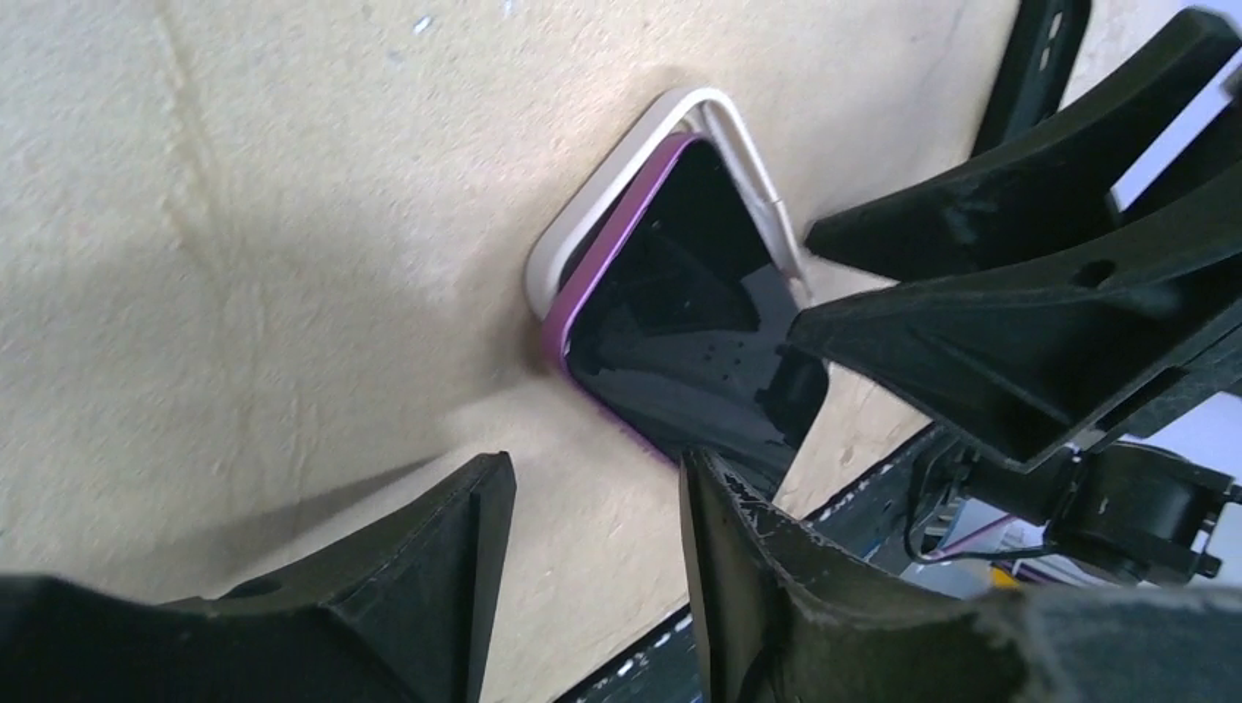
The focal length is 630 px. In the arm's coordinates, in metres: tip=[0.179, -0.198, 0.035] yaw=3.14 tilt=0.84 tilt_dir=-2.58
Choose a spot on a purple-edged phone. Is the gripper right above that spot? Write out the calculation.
Purple-edged phone: at (674, 308)
Where the gripper would land: (523, 416)
Gap right in the picture ≈ 0.037 m
Gap up in the picture ≈ 0.027 m
Picture right, in the arm's axes = (cos(yaw), sin(yaw)) = (cos(3.14), sin(3.14)) = (-1.000, 0.002)
Picture up, in the arm's axes = (-sin(yaw), cos(yaw)) = (-0.002, -1.000)
Move = gap right × picture right + gap up × picture up = 0.037 × (-1.000, 0.002) + 0.027 × (-0.002, -1.000) = (-0.037, -0.027) m
New position = tip + move = (0.179, -0.198) + (-0.037, -0.027) = (0.142, -0.225) m
Length of the move = √((-0.037)² + (-0.027)²) = 0.046 m
Lined up (within 0.02 m)? 0.046 ≥ 0.02, so no
